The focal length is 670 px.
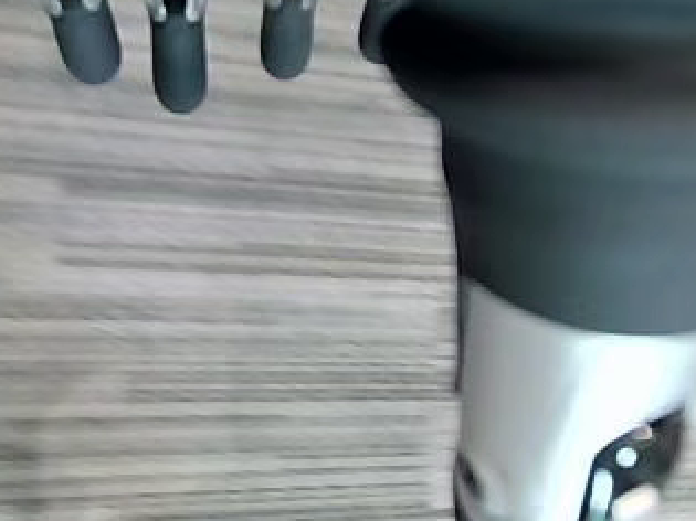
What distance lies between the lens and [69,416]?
1.762 feet

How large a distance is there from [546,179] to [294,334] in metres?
0.572

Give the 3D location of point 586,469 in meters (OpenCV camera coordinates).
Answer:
(0.032, 0.028, 0.100)

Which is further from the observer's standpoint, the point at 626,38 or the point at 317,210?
the point at 317,210

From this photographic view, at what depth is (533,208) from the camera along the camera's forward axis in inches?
2.80

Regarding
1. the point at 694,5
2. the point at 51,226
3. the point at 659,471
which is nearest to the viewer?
the point at 694,5

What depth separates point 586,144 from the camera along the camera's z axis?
0.204ft

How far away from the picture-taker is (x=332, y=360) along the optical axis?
2.128 feet

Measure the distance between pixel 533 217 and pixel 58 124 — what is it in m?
0.539

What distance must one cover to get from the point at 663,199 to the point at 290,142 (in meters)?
0.577

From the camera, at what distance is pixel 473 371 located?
0.317 ft

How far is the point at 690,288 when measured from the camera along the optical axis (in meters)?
0.076

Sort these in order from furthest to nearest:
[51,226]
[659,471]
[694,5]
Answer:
[51,226] → [659,471] → [694,5]

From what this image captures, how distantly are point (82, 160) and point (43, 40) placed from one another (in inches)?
4.23

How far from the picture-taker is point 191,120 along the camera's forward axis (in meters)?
0.581

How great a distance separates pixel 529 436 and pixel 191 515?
555 mm

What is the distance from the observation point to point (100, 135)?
21.44 inches

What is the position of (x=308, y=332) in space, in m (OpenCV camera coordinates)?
(-0.040, 0.066, 0.637)

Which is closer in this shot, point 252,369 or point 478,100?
point 478,100

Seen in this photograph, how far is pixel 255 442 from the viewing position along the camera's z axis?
2.016ft

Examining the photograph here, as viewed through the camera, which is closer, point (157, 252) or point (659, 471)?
point (659, 471)

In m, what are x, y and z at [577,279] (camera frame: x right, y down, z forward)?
(0.024, 0.002, 0.076)
